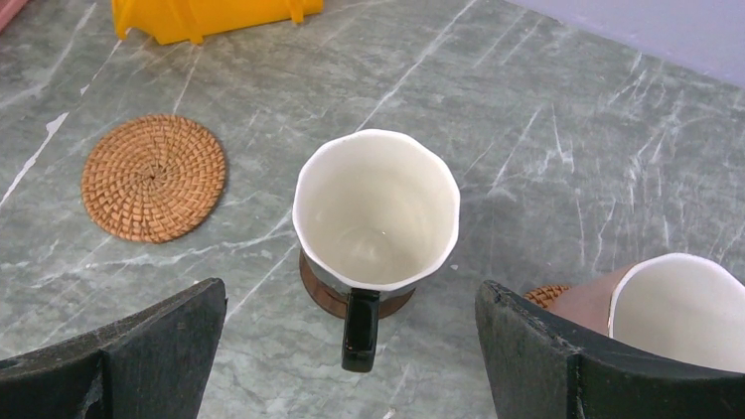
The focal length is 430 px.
> Is the woven coaster at pixel (155, 169) under 0.2 m wide? Yes or no?
Yes.
> Take the woven coaster at pixel (155, 169) as the reference point: in the frame, is the yellow bin at pixel (175, 20) up or down from it?
Up.
> which way must the yellow bin at pixel (175, 20) travel sideways to end up centred in the photo?
Right.
